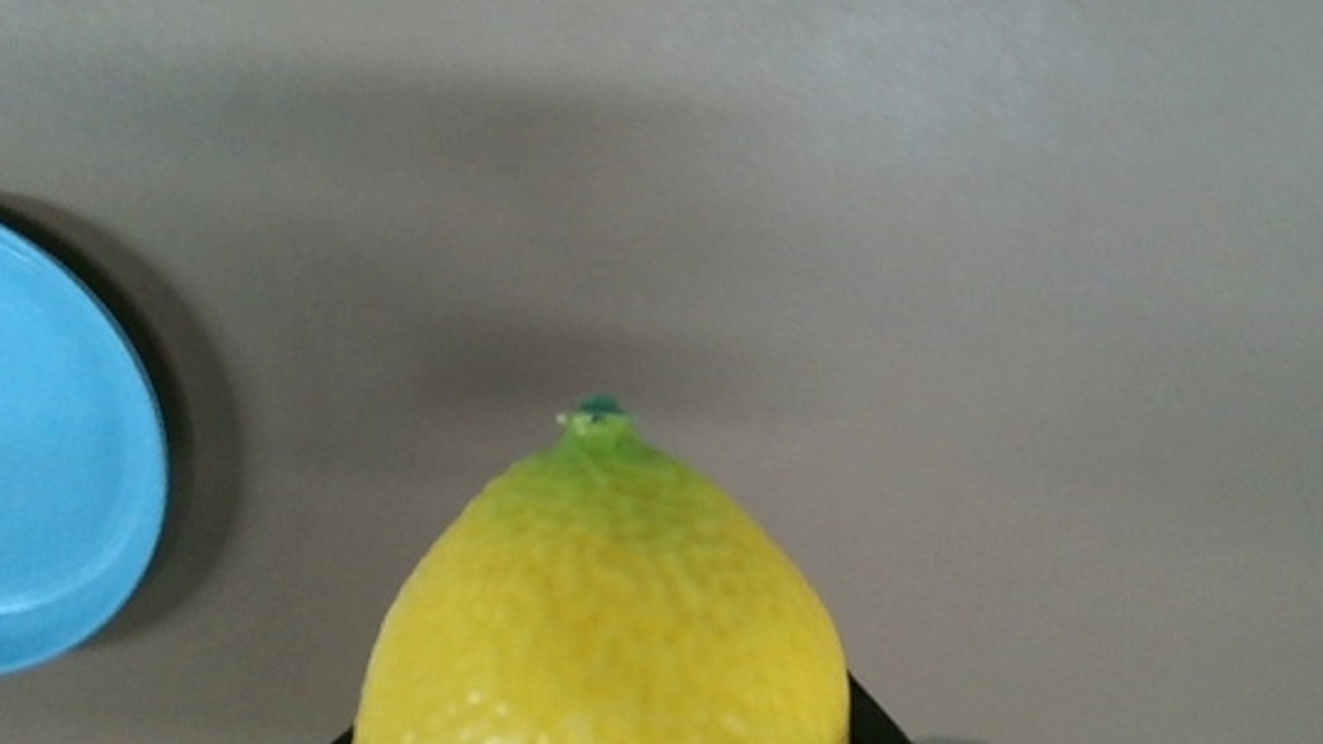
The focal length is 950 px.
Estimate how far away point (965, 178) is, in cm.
35.3
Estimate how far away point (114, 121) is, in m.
0.353
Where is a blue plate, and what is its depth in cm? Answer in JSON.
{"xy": [38, 435], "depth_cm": 37.2}
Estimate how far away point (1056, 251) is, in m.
0.358
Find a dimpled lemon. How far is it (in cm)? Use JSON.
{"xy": [605, 713], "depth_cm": 9.0}
